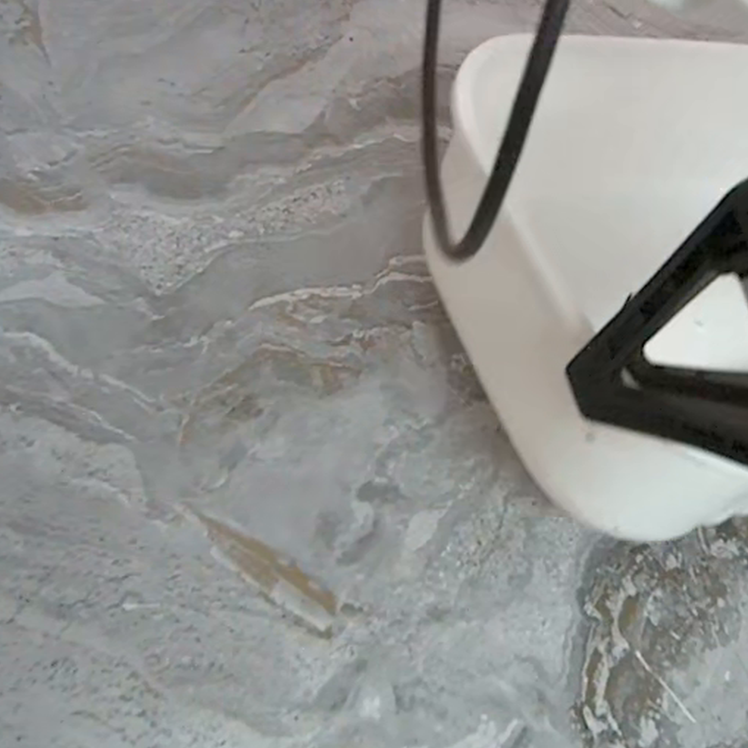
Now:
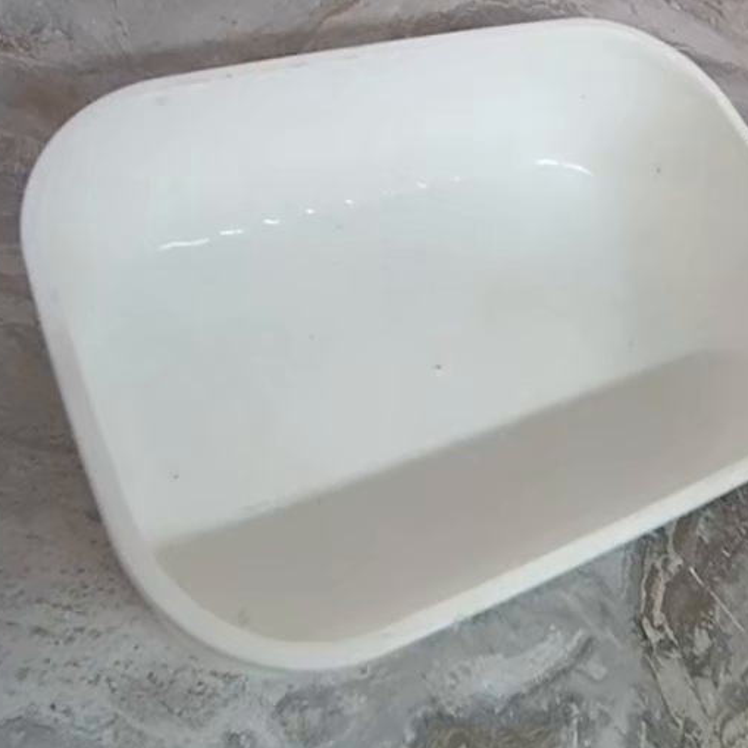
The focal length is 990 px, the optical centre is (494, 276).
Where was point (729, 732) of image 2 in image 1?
out of view
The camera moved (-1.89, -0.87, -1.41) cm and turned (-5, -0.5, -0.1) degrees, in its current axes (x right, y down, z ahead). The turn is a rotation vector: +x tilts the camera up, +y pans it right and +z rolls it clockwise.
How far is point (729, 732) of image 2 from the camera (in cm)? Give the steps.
In image 1: out of view, so can't triangulate
Depth by eye ~ 31.1 cm
